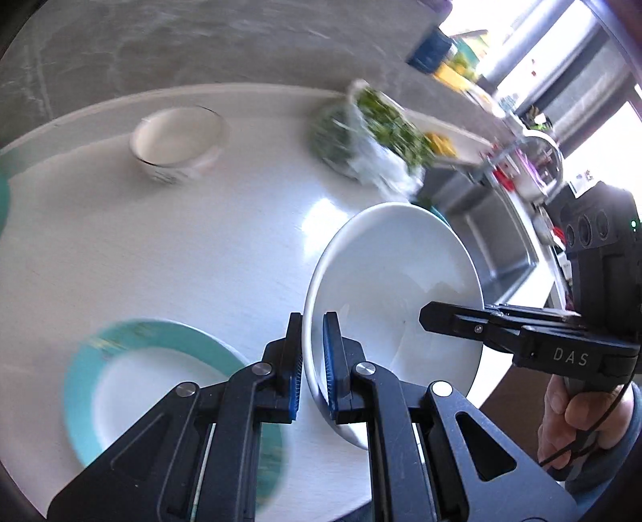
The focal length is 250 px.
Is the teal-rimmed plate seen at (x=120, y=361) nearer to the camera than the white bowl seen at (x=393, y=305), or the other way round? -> white bowl
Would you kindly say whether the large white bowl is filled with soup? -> No, it looks empty.
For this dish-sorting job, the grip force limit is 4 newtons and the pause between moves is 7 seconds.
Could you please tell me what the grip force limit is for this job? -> The grip force limit is 4 newtons.
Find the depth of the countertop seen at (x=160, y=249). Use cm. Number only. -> 21.8
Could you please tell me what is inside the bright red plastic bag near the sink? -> The plastic bag near the sink is actually clear and whitish rather than red, and it holds leafy greens.
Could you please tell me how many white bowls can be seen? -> There are two white bowls, one large and one small.
